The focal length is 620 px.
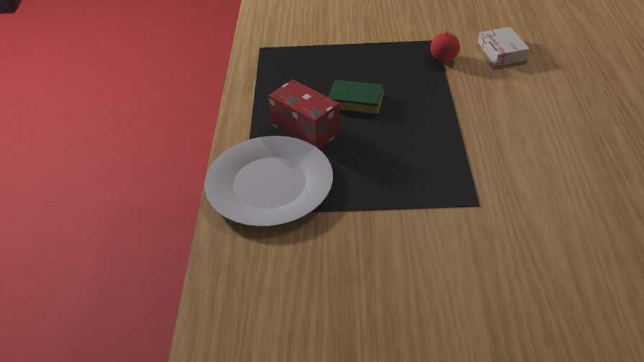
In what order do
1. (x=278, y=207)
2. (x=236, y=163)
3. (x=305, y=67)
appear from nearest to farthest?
(x=278, y=207), (x=236, y=163), (x=305, y=67)

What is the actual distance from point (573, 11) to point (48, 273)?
1.671 meters

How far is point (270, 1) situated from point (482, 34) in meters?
0.535

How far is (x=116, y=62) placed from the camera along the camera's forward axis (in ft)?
9.108

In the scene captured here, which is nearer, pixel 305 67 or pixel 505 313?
pixel 505 313

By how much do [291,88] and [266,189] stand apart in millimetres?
211

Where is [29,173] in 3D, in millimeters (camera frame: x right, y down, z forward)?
(-1069, -28, 2281)

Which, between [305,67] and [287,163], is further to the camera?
[305,67]

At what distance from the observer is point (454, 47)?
1296mm

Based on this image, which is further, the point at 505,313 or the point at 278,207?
the point at 278,207

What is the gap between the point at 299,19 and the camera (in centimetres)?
148.7

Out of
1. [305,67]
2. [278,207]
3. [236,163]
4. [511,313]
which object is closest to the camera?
[511,313]

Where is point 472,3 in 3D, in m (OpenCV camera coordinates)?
(0.363, -0.428, 1.505)

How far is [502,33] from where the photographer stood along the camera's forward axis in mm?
1352

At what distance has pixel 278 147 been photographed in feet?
3.754

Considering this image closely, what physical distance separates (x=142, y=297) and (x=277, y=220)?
3.324ft

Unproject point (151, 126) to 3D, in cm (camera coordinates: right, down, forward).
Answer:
(-66.9, -21.3, 244.3)

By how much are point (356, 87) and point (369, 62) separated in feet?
0.420

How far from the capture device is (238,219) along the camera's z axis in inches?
40.04

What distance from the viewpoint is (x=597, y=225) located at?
3.263 feet

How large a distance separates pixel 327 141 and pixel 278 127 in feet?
0.342

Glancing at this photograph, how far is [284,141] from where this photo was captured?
1.152m

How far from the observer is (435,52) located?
130.9 cm
